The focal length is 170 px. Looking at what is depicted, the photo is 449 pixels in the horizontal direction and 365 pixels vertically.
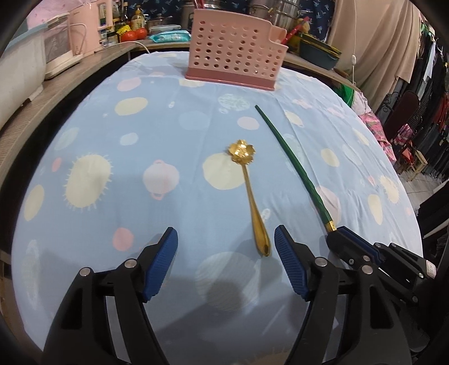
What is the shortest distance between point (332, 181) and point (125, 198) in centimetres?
22.8

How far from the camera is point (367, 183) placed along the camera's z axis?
0.659 feet

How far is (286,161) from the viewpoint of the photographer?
19.1cm

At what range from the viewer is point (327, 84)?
688mm

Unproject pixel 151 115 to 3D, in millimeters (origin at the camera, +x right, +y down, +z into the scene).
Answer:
(-97, -89, 204)

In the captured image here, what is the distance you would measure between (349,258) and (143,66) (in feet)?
1.627

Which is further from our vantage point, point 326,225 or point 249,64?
point 249,64

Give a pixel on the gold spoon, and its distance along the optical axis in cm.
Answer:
(248, 193), 15.8 cm

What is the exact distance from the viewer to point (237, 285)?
0.110 meters

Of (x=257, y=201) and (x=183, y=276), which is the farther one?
(x=257, y=201)

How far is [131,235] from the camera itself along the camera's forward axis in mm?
117

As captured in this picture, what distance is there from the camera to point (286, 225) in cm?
14.4

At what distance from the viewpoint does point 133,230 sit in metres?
0.120

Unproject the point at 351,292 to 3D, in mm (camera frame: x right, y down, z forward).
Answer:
(67, 58, 58)

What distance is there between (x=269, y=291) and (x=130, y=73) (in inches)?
17.35

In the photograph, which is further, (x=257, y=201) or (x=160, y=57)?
(x=160, y=57)

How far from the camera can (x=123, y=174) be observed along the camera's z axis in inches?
5.80

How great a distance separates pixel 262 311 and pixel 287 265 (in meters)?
0.048
